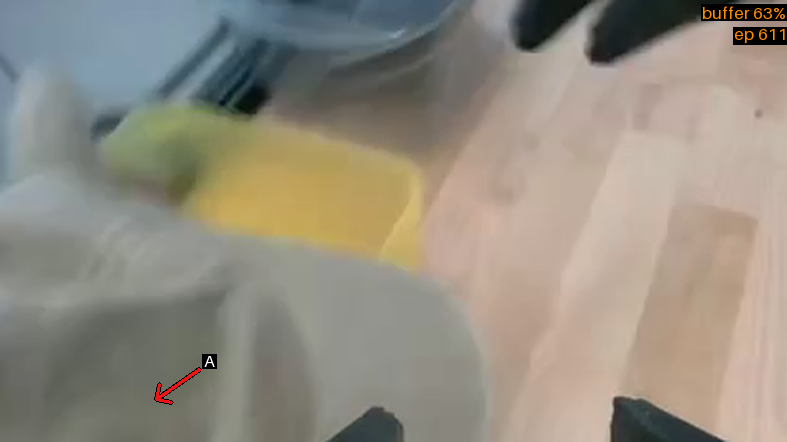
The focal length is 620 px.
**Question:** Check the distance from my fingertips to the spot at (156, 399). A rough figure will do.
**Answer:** Looks like 13 cm.

